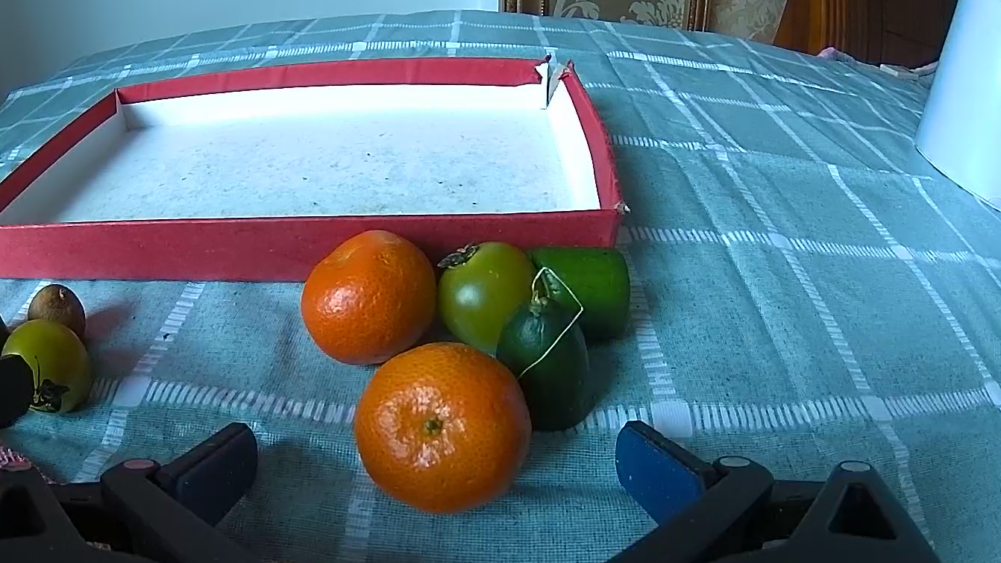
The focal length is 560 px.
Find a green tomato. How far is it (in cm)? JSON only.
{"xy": [486, 280], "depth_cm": 17.5}
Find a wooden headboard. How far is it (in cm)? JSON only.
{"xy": [843, 8], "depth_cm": 78.9}
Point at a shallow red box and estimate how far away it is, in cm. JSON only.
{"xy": [209, 176], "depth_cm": 29.1}
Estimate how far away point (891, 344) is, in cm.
18.2
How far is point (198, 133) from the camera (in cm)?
33.9
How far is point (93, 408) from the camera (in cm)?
17.0
